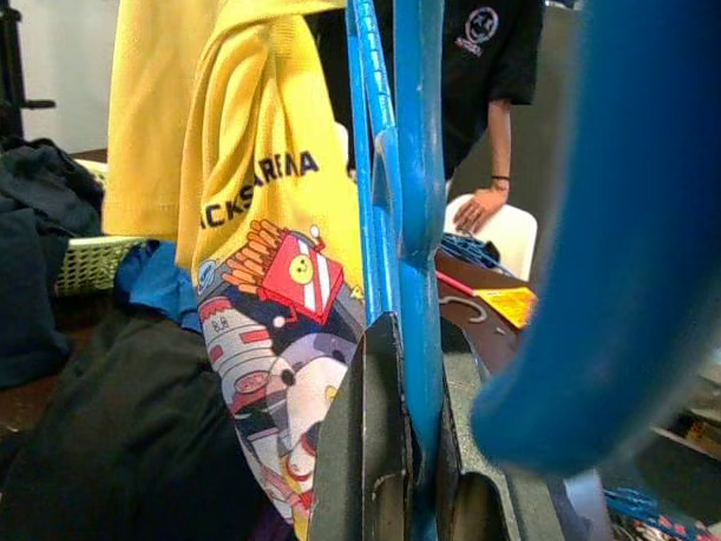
distance point (x=122, y=521) and point (x=171, y=287)
a) 145 mm
b) 427 mm
c) 249 mm
c
What depth would a depth sensor at the camera report for point (x=322, y=440)?
a) 115 mm
b) 180 mm
c) 73 mm
c
how far is it point (x=496, y=470) to point (x=28, y=381)
a) 254 mm
b) 499 mm
c) 129 mm
b
So is point (x=171, y=287) further from the camera than 300 mm, would you say?
a) Yes
b) No
a
Measure how far point (x=82, y=373) and point (x=322, y=440) are from each other.
a) 416 mm
b) 740 mm
c) 1317 mm
a
Okay, point (x=284, y=147) versus point (x=122, y=521): which one's closer to the camera?
a) point (x=284, y=147)
b) point (x=122, y=521)
a
